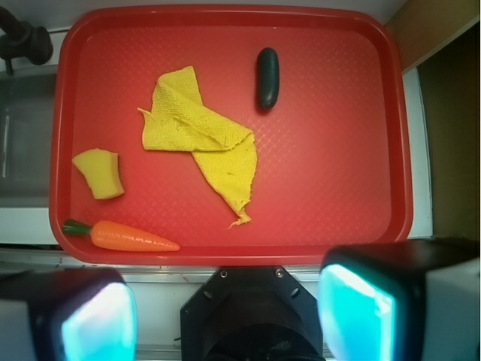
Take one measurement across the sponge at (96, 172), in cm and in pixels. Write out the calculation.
Actual size ≈ 5.9 cm
Edges: (93, 149), (101, 198)
Size in pixels = √((101 − 93)² + (198 − 149)²) = 50 px
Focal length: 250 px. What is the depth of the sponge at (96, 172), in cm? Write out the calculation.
Depth = focal length × actual size ÷ size in pixels = 250 × 5.9 ÷ 50 = 29.5 cm
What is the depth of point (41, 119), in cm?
31.2
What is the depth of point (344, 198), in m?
0.31
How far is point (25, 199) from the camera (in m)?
0.30
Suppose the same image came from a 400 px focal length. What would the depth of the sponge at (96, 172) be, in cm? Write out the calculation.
Depth = focal length × actual size ÷ size in pixels = 400 × 5.9 ÷ 50 = 47.2 cm
